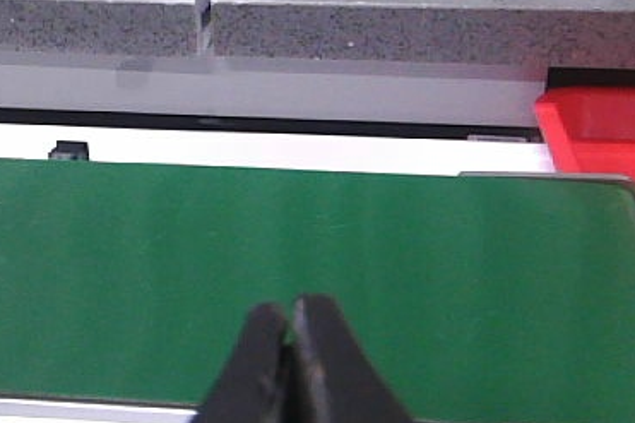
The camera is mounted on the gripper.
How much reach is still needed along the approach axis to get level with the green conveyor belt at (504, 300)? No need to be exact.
16 cm
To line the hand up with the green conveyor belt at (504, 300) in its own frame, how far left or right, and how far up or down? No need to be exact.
Right 7 cm, down 9 cm
